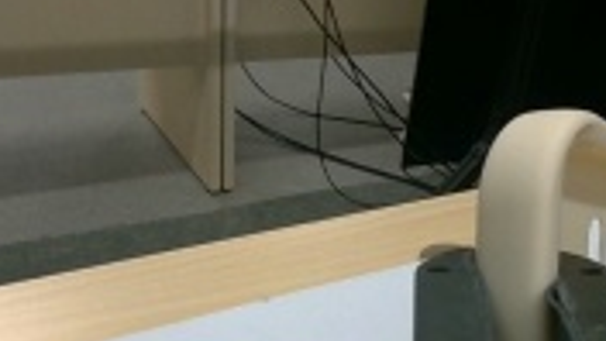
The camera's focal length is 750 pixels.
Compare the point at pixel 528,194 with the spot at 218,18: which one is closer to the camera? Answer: point at pixel 528,194
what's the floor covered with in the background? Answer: grey carpet
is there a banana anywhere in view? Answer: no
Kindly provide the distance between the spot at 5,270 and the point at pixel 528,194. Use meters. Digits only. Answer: 1.60
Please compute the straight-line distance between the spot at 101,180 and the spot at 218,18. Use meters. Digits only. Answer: 0.52
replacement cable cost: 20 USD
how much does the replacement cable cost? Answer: 20 USD
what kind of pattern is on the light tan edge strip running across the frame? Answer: faint wood grain
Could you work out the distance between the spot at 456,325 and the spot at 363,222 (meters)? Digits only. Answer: 0.48
